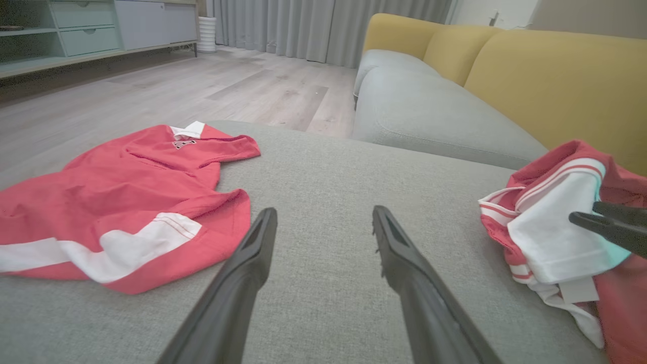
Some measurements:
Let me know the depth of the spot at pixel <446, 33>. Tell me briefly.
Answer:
Close to 78.6 inches.
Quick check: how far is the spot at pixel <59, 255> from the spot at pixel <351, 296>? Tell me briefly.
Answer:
Straight line: 9.5 inches.
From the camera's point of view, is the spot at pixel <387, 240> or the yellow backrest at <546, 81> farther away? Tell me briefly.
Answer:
The yellow backrest at <546, 81> is further away.
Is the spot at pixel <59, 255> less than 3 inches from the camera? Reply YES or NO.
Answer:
NO
